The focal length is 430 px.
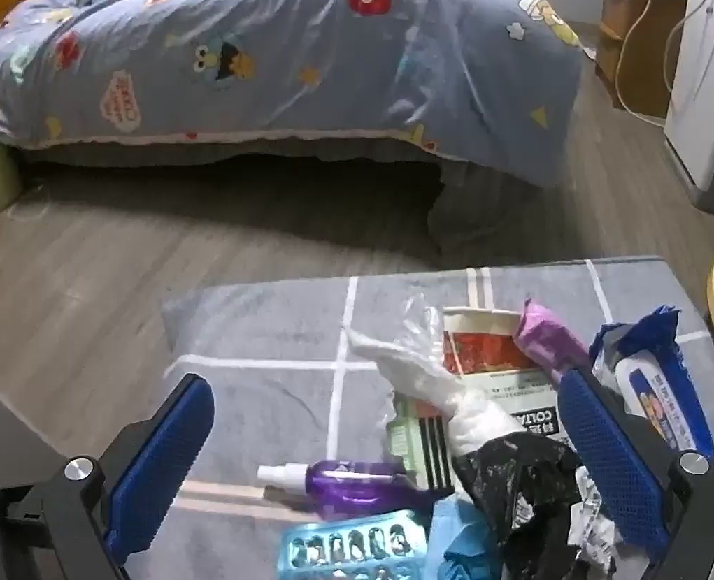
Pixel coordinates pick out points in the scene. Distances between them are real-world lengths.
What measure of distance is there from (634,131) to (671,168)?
9.42 inches

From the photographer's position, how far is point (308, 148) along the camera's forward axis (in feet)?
2.663

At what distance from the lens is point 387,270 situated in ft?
2.547

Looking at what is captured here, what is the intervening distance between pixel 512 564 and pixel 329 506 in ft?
0.465

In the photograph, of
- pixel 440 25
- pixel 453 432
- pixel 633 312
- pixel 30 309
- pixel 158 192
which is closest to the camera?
pixel 453 432

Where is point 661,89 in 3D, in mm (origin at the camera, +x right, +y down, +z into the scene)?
(1106, -714, 1152)

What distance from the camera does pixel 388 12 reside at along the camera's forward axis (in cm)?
58.6

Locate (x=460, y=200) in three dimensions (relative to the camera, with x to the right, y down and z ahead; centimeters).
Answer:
(19.0, -16.5, 76.6)

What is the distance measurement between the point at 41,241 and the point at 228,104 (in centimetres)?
70.2

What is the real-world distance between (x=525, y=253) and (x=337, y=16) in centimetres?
55.4

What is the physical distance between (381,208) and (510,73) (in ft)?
1.381

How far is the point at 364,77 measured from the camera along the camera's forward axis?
0.656m

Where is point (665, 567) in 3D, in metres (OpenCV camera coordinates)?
(0.043, 0.042, 0.041)

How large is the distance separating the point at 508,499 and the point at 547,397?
128mm

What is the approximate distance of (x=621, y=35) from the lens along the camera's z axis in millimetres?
1138

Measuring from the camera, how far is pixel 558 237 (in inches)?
31.56

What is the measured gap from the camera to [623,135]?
1.124m

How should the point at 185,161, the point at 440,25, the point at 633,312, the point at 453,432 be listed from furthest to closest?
the point at 185,161 → the point at 440,25 → the point at 633,312 → the point at 453,432

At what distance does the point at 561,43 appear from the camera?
0.519 metres

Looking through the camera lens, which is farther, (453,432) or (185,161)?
(185,161)

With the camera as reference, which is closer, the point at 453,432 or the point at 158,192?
the point at 453,432

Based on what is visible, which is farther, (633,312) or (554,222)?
(554,222)

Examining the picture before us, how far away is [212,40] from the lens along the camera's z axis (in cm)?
71.0
